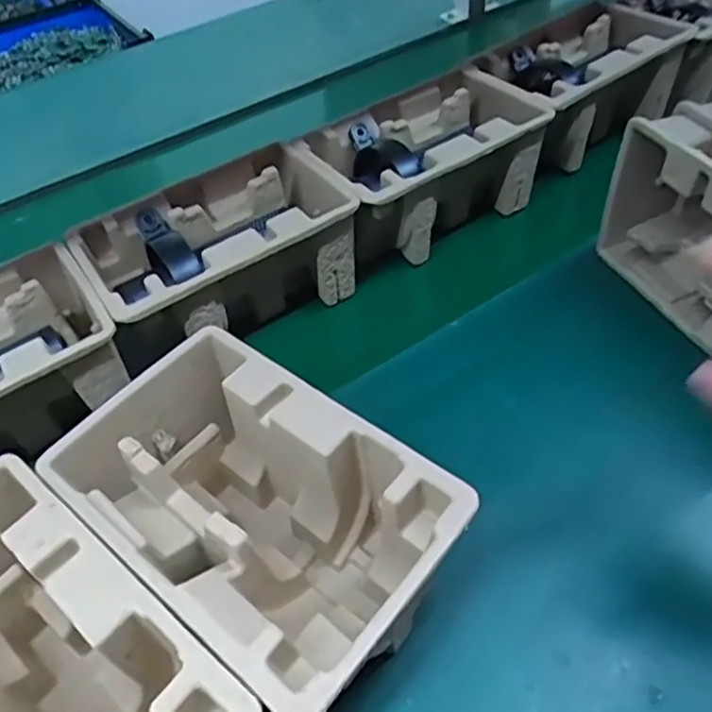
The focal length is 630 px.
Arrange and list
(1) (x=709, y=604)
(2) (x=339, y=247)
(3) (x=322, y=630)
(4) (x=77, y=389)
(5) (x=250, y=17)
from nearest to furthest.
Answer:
(3) (x=322, y=630) → (1) (x=709, y=604) → (4) (x=77, y=389) → (2) (x=339, y=247) → (5) (x=250, y=17)

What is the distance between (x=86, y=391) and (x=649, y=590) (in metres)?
0.43

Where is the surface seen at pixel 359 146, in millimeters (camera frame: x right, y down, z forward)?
(3, -205, 612)

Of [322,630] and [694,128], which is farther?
[694,128]

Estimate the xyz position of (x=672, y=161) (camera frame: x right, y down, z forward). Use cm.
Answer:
(24.5, -15.0, 48.3)

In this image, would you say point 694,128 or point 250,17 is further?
point 250,17

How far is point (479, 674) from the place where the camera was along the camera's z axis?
37.3 centimetres

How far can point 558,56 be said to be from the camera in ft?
2.24

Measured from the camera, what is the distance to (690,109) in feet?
1.70

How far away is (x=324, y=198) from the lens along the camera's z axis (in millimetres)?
578

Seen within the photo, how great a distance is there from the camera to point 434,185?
0.56m

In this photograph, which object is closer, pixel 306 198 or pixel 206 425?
pixel 206 425

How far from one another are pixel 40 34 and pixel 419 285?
133.5cm

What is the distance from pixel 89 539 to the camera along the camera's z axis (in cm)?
33.3

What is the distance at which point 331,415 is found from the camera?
0.38 m

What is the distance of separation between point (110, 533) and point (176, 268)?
0.26 meters

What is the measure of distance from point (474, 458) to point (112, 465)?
0.26m

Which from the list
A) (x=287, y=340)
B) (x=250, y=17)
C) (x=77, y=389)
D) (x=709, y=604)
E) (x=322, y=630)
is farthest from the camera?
(x=250, y=17)

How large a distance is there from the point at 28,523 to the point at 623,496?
0.40 meters

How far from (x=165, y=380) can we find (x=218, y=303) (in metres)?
0.11

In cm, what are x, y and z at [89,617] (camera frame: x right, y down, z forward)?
(-13.1, 12.8, 30.6)

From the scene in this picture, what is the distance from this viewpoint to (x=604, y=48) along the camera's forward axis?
29.07 inches

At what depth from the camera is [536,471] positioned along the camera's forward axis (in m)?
0.48
